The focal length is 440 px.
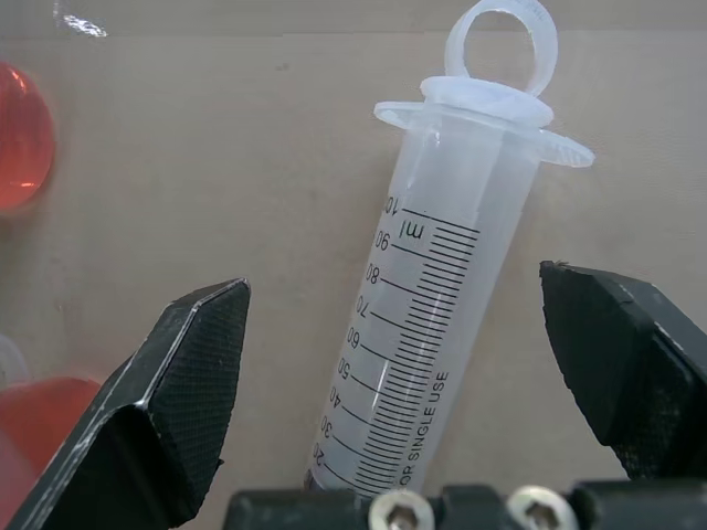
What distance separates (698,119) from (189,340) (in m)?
0.137

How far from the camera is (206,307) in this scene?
78 millimetres

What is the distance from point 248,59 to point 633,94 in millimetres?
123

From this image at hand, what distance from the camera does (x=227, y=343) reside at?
85 millimetres

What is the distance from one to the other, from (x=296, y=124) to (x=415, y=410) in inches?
3.94

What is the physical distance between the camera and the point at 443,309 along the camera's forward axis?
0.109 meters

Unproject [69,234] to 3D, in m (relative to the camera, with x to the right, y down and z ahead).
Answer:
(-0.118, -0.013, 0.181)

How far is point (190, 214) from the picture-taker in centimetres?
16.2

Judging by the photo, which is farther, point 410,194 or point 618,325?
point 410,194

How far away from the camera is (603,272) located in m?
0.082

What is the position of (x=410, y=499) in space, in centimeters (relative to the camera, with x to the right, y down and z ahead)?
(0.9, 3.3, 6.1)

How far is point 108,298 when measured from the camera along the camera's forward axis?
6.91 inches

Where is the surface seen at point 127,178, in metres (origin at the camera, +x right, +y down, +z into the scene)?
(-0.088, -0.035, 0.171)

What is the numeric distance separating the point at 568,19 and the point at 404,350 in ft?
0.337

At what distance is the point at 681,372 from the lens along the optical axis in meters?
0.058

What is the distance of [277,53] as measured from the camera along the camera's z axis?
5.93 inches

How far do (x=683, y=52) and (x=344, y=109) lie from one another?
0.096 m

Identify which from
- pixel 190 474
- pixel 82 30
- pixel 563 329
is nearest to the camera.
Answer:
pixel 190 474

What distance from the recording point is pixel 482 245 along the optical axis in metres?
0.107

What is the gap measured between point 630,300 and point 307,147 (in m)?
0.108

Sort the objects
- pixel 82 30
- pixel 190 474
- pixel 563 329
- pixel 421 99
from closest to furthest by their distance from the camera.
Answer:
pixel 190 474
pixel 563 329
pixel 421 99
pixel 82 30

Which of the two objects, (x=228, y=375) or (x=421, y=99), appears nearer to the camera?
(x=228, y=375)
